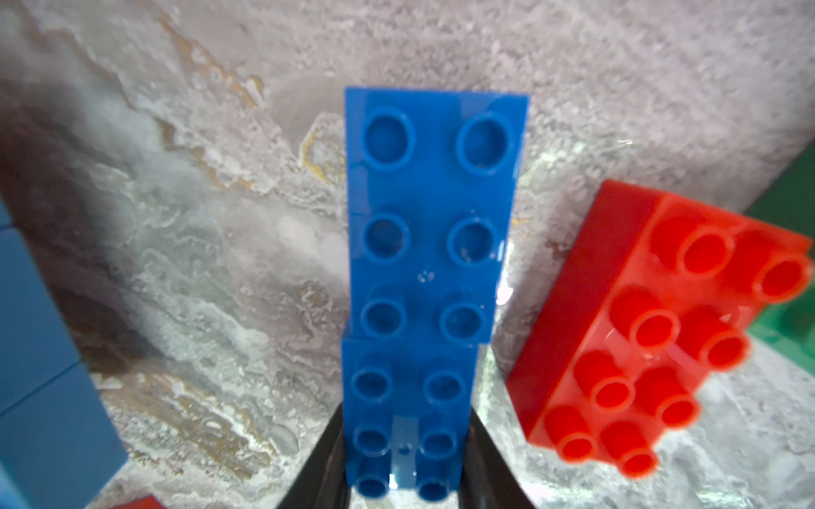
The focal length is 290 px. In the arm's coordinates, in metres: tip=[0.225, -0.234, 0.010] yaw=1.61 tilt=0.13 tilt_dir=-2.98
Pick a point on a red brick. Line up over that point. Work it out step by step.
Red brick: pixel (639, 343)
Spot straight below the gripper: (404, 411)
Error right in the picture ≈ 0.049 m
Error up in the picture ≈ 0.042 m
Picture right, in the arm's axes = (cos(yaw), sin(yaw)) = (cos(1.61), sin(1.61)) = (-0.039, 0.999)
Picture up, in the arm's axes = (-sin(yaw), cos(yaw)) = (-0.999, -0.039)
Move = error right × picture right + error up × picture up = 0.049 × (-0.039, 0.999) + 0.042 × (-0.999, -0.039) = (-0.044, 0.047) m
Goal = tip + move = (0.225, -0.234) + (-0.044, 0.047) = (0.181, -0.187) m
Distance to move = √((-0.044)² + 0.047²) = 0.064 m
Lined up before moving (within 0.02 m)? 0.064 ≥ 0.02, so no
